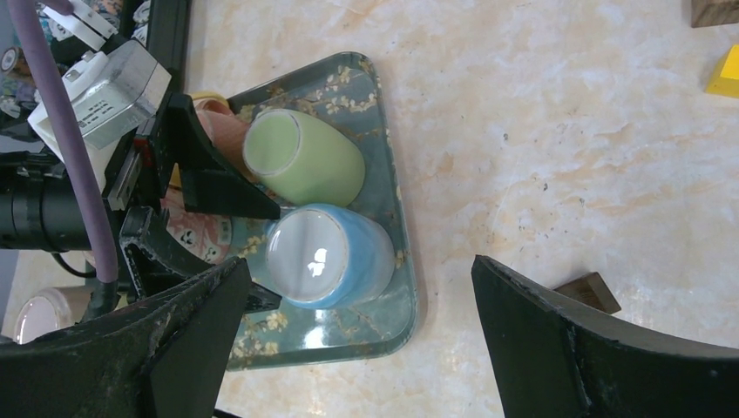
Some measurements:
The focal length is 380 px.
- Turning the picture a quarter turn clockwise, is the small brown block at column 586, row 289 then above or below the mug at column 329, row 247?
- below
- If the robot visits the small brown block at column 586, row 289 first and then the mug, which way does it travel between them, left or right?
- left
